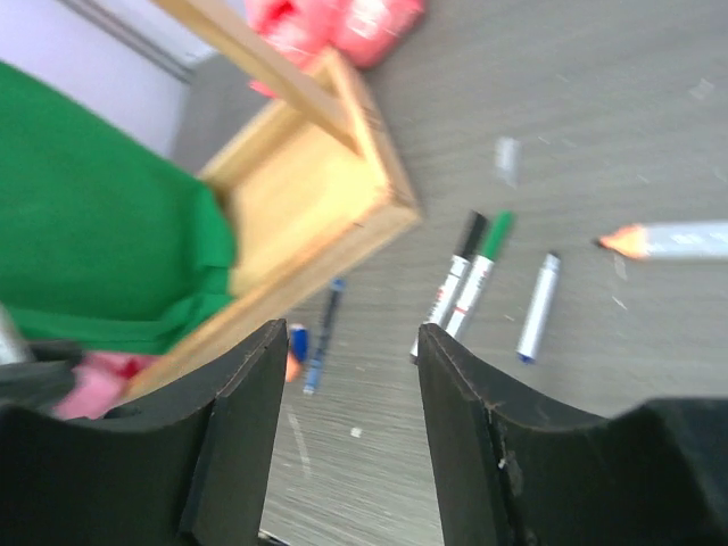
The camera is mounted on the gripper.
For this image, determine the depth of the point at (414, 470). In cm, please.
Approx. 36.6 centimetres

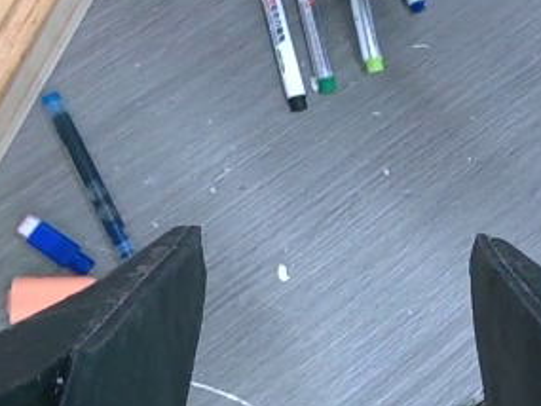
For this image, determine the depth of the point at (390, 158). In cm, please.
Approx. 41.2 centimetres

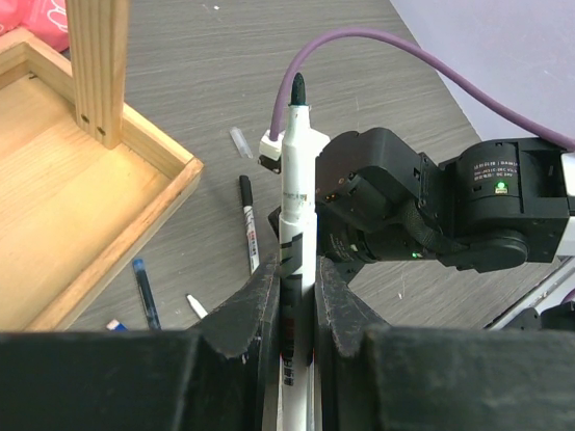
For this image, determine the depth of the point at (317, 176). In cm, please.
Approx. 28.7 centimetres

